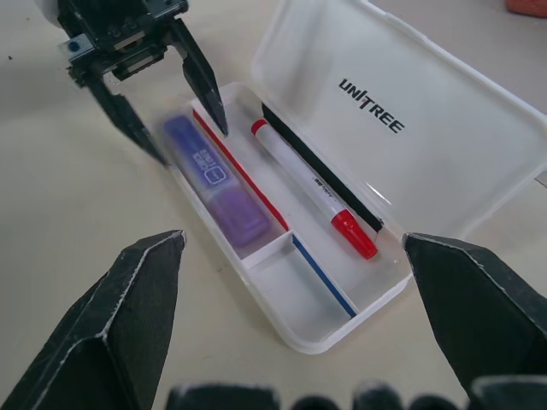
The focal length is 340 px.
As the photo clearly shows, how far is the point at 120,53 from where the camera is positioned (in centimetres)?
19.4

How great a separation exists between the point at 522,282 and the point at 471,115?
13.2 cm

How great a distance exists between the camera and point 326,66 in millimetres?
225

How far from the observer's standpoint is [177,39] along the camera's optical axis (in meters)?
0.205

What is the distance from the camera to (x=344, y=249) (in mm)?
210

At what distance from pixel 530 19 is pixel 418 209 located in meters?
0.299

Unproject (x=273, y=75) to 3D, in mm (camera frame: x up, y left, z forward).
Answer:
(98, -3, 254)

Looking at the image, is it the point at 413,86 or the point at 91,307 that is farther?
the point at 413,86

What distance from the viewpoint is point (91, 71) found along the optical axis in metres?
0.188

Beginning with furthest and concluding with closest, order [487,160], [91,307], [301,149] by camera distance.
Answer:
[301,149] → [487,160] → [91,307]

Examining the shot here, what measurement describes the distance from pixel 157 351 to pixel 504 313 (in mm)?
73

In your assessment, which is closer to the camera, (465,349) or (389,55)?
(465,349)

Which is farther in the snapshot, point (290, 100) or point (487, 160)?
point (290, 100)

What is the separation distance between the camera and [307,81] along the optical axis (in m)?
0.236

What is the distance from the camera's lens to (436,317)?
87 mm

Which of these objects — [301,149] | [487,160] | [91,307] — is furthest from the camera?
[301,149]

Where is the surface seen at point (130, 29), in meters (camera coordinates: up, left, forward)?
(0.096, 0.077, 0.183)

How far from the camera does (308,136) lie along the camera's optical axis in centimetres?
24.1

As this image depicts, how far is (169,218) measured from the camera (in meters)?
0.224

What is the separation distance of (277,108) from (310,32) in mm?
56

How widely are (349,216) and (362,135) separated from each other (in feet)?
0.171

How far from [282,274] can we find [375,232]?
0.064m

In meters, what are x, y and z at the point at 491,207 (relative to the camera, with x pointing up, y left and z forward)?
(-0.001, -0.112, 0.170)
